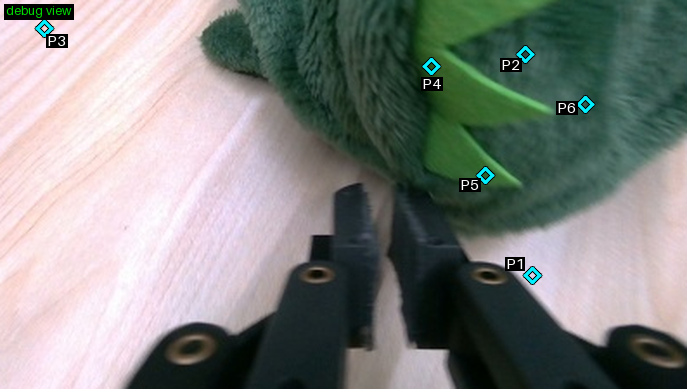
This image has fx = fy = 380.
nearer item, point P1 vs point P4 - Point P4
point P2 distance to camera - 73 millimetres
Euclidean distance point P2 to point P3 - 175 millimetres
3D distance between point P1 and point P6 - 66 millimetres
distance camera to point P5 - 80 millimetres
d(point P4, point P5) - 26 millimetres
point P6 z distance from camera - 80 millimetres
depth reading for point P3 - 148 millimetres
